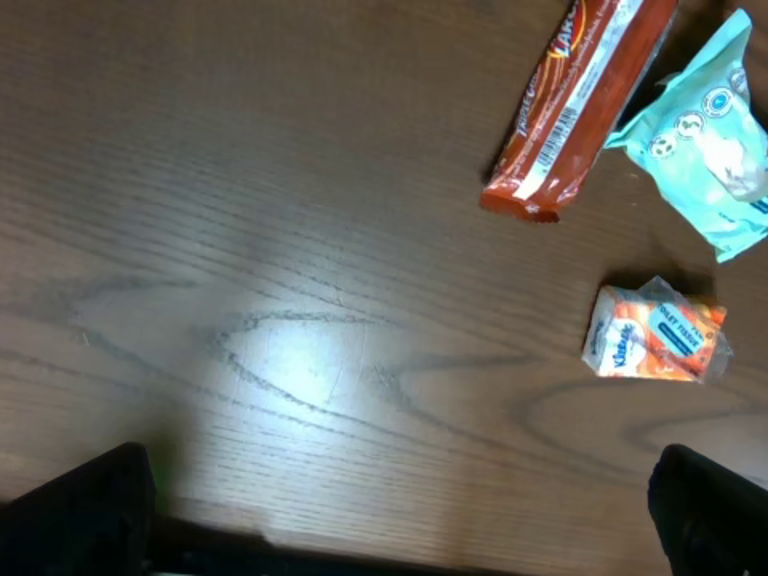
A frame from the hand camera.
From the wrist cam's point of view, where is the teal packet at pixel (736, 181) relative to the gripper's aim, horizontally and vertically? 17.6 centimetres to the right, 0.4 centimetres up
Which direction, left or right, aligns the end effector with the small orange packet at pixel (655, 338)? Right
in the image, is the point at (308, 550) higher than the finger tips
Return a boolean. False
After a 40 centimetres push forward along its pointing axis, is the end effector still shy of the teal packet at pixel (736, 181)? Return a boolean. False
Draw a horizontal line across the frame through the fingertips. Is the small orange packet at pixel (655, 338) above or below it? Above
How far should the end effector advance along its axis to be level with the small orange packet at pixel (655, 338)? About 19.8 centimetres
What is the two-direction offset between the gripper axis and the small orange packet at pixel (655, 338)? 15.5 centimetres to the right, 9.3 centimetres down
